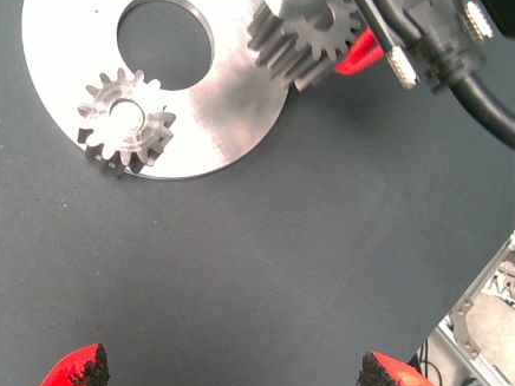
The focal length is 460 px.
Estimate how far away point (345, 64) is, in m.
0.196
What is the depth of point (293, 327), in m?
0.248
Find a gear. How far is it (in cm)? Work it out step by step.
Position in the image: (125, 133)
Edge pixels: (102, 161), (145, 83)
Span in pixels = sqrt((145 - 102)^2 + (161 - 83)^2) = 89 px
True span: about 4.0 cm
Distance = focal length * true span / span in pixels = 460 * 4.0 / 89 = 20.7 cm
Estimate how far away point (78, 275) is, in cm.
22.0
